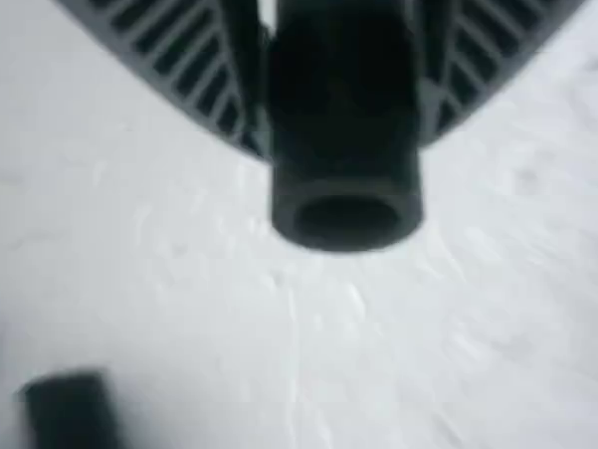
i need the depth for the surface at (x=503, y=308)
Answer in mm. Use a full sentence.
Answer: The camera sees the surface at (x=503, y=308) at a depth of 217 mm.
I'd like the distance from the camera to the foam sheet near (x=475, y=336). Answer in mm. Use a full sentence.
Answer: The range from the camera to the foam sheet near (x=475, y=336) is 220 mm.
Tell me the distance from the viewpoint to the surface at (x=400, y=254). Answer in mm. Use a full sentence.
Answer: The surface at (x=400, y=254) is at a depth of 218 mm.
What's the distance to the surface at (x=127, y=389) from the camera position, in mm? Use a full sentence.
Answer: The z-distance from the camera to the surface at (x=127, y=389) is 251 mm.
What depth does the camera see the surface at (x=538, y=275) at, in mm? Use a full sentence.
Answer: The z-distance from the camera to the surface at (x=538, y=275) is 213 mm.
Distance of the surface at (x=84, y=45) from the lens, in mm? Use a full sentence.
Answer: The scene depth at the surface at (x=84, y=45) is 219 mm.
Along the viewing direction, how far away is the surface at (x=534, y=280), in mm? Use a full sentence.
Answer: Seen from the camera, the surface at (x=534, y=280) lies at a depth of 213 mm.
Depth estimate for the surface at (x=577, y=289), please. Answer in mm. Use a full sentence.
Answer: From the viewpoint of this photo, the surface at (x=577, y=289) is 211 mm away.
